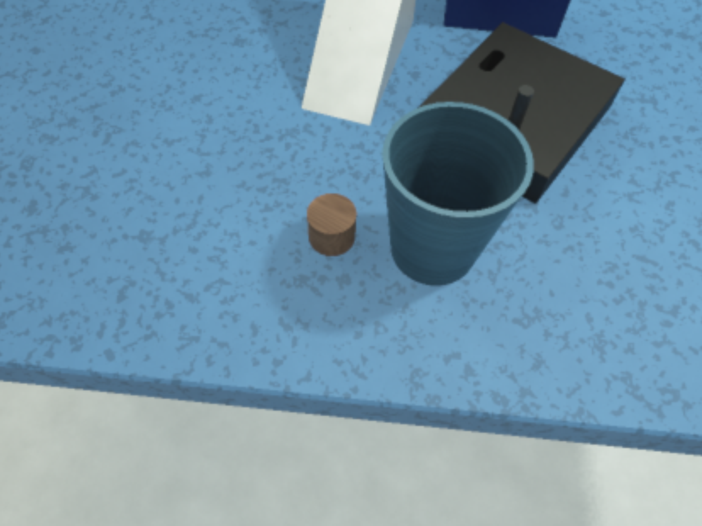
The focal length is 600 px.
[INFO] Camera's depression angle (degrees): 59
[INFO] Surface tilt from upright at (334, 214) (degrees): 90
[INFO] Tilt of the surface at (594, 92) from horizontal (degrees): 0
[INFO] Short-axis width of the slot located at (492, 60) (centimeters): 1
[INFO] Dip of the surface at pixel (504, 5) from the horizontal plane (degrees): 90
